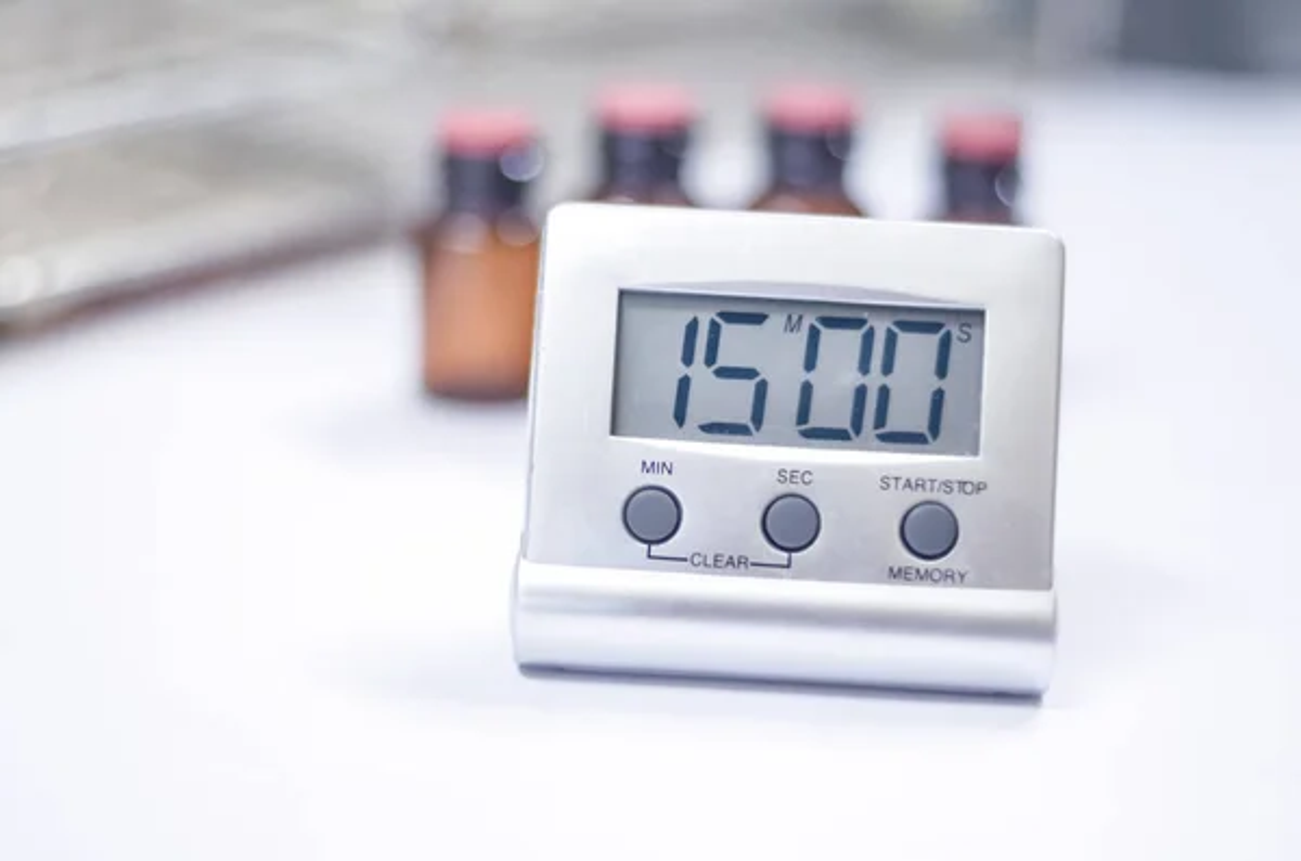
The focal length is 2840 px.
The timer base vs the timer lcd display: which is larger in real life? Answer: The timer base.
Is the breadth of the white timer at (792, 452) smaller than 3.6cm? Reply YES or NO. Answer: NO.
How far from the camera would you say the white timer at (792, 452) is in cm? Answer: 37.3cm.
Distance between the timer base at (783, 630) and the timer lcd display at (801, 374) please
Give it in cm. Answer: 3.4cm.
